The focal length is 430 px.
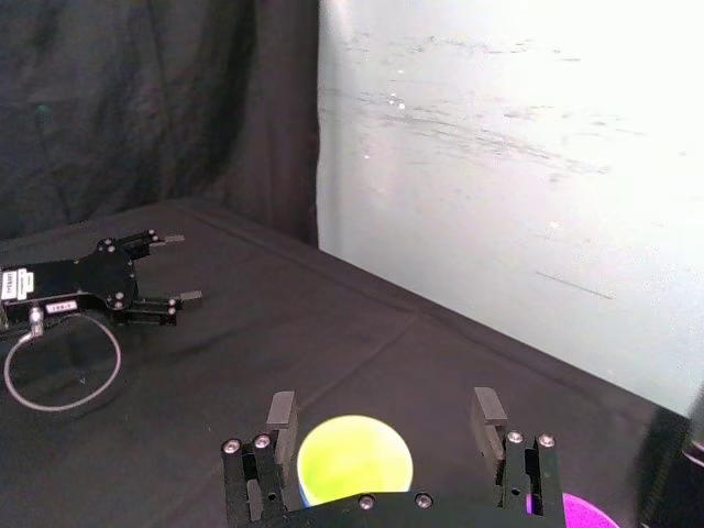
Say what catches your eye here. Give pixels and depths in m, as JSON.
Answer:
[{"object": "yellow-green cup", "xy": [354, 460], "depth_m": 0.270}]

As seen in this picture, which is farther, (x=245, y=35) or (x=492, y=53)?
(x=245, y=35)

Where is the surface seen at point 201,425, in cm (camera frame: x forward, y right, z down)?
(37.7, -13.5, 13.5)

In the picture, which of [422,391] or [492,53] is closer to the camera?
[422,391]

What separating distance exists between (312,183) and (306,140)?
3.46 inches

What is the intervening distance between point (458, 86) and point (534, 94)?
12.9cm

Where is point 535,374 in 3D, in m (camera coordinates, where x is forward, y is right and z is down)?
(0.439, 0.182, 0.105)

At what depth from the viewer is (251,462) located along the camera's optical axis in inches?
5.95

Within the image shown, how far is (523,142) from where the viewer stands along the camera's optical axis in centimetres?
66.3

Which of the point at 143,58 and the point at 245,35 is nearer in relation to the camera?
the point at 143,58

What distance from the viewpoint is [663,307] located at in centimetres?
60.2

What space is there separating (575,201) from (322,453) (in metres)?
0.553

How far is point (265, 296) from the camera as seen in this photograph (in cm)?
55.9

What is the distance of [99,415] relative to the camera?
1.253ft

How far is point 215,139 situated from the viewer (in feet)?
2.753

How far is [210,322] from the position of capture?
50.6 centimetres

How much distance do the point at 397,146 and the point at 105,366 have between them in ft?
2.025

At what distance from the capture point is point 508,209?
2.349 feet
